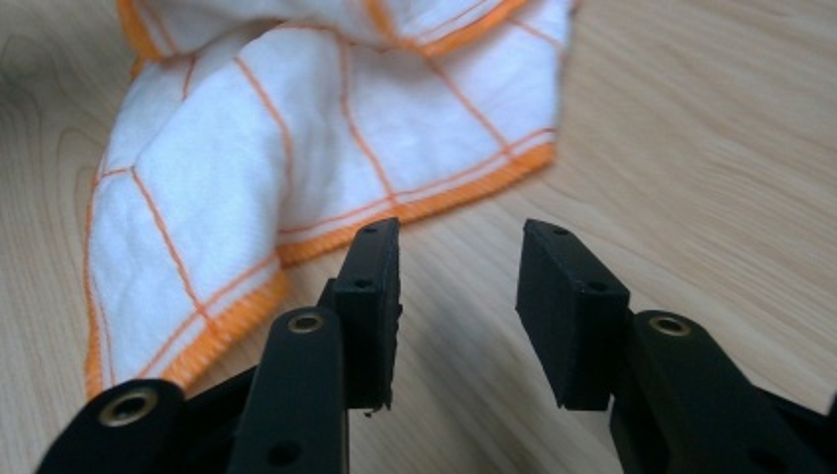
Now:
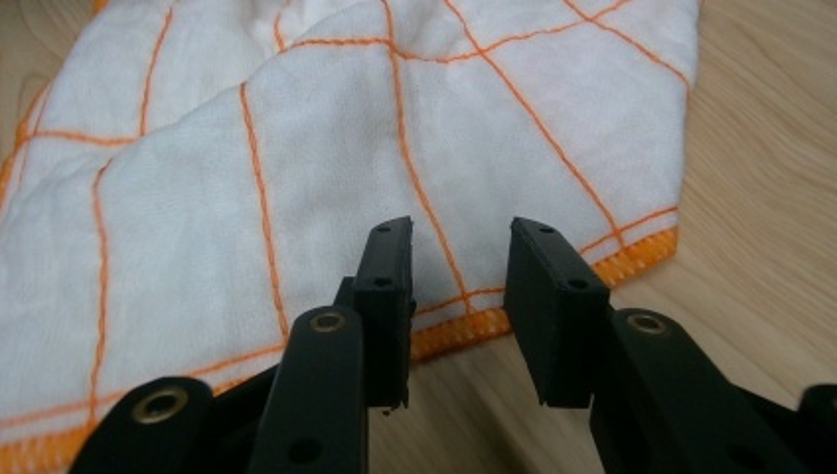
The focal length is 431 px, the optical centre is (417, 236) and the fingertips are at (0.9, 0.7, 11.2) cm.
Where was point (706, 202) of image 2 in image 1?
[641, 192]
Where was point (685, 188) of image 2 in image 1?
[619, 179]
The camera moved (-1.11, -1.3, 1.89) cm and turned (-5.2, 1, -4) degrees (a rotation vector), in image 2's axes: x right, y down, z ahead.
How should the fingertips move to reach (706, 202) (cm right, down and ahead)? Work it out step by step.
Match in image 1: (641, 192)
Lens distortion: small
Without the rotation = (641, 192) rotated by (5.2, -1, 4) degrees = (638, 168)
Disparity in x = 638 - 706 = -68 px
Pixels from centre = 638 - 417 = 221 px
Depth = (focal length * move right - pixels from centre * move ahead) / disparity = (431 * (-1.11) - 221 * 1.89) / (-68) = (-478.41 - 417.69) / (-68) = -896.1 / (-68) = 13.2 cm
Right of the camera: about 9.0 cm
Down from the camera: about -1.1 cm
From the fingertips = (right, down, depth) - fingertips = (9.0, -1.1, 13.2) - (0.9, 0.7, 11.2) = (8.1, -1.8, 2.0) cm
Between the fingers? no
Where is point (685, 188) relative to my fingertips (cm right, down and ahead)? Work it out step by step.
Match in image 1: (619, 179)
Lens distortion: small
Without the rotation = (619, 179) rotated by (5.2, -1, 4) degrees = (618, 153)
Disparity in x = 618 - 685 = -67 px
Pixels from centre = 618 - 417 = 201 px
Depth = (focal length * move right - pixels from centre * move ahead) / disparity = (431 * (-1.11) - 201 * 1.89) / (-67) = (-478.41 - 379.89) / (-67) = -858.3 / (-67) = 12.8 cm
Right of the camera = (x - centre x) * depth / focal length = (685 - 417) * 12.8 / 431 = 8.0 cm
Down from the camera = (y - centre y) * depth / focal length = (188 - 236) * 12.8 / 431 = -1.4 cm
From the fingertips = (right, down, depth) - fingertips = (8.0, -1.4, 12.8) - (0.9, 0.7, 11.2) = (7.1, -2.1, 1.6) cm
Between the fingers? no
